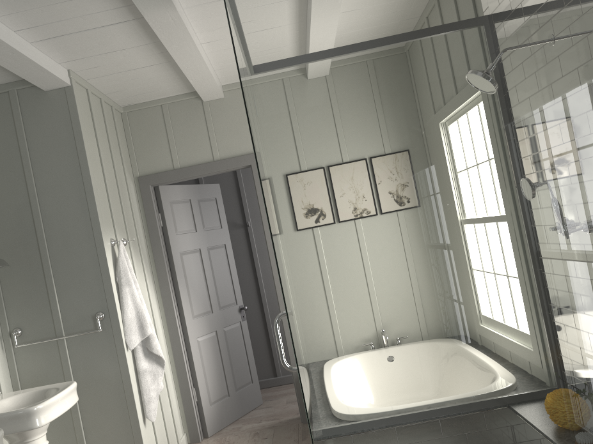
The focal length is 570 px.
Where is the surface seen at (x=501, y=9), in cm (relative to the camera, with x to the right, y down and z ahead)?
(58, -60, 166)

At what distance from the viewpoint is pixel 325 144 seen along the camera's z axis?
1650 millimetres

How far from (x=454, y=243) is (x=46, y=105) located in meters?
2.89

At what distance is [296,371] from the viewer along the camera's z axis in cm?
201

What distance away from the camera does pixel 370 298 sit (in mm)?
1637

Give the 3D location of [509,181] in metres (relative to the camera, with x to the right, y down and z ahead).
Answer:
(0.60, -0.11, 1.64)

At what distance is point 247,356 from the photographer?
5162mm

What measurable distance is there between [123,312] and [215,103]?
189 cm

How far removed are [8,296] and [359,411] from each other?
108 inches

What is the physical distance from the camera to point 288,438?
13.7ft

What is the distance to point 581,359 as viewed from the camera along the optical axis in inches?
64.1

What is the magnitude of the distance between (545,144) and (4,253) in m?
3.20

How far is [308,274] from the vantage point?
1.64 meters

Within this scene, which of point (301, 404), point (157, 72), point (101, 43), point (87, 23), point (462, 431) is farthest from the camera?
point (301, 404)

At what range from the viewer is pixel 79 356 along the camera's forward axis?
11.4 feet

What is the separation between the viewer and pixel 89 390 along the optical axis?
348cm

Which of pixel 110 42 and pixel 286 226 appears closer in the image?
pixel 286 226

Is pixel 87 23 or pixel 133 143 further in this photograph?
pixel 133 143

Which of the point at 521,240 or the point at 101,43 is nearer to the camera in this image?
the point at 521,240

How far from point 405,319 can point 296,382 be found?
9.91 feet

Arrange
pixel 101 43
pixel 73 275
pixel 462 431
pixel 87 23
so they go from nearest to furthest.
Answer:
pixel 462 431, pixel 87 23, pixel 101 43, pixel 73 275

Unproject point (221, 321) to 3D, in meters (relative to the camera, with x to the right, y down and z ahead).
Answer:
(-0.66, 0.87, 4.93)

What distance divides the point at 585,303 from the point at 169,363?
11.5 feet
